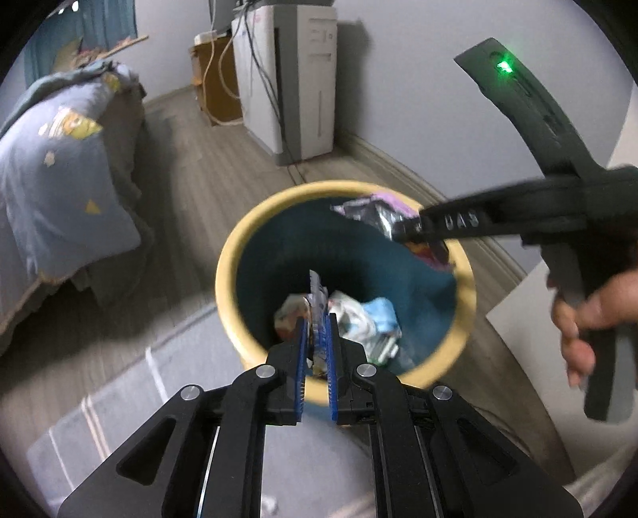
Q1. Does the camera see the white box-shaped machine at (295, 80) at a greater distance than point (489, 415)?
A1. Yes

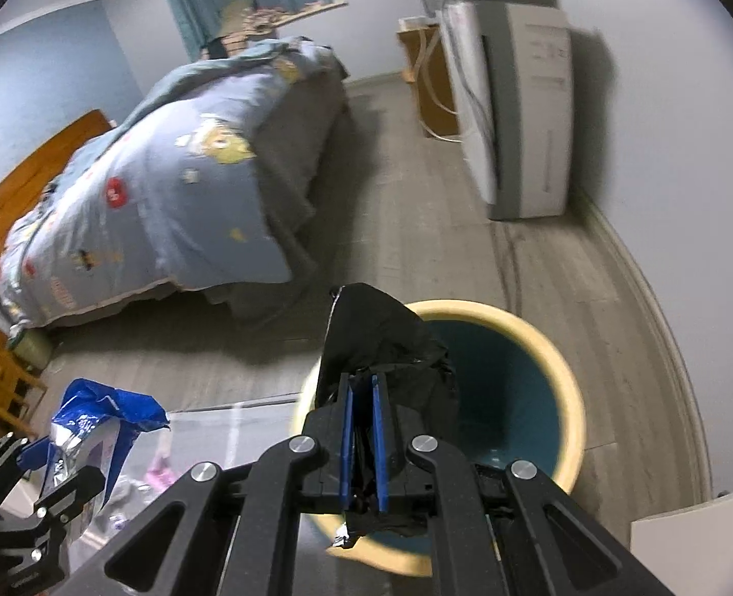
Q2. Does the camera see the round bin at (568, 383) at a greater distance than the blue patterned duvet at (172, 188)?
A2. No

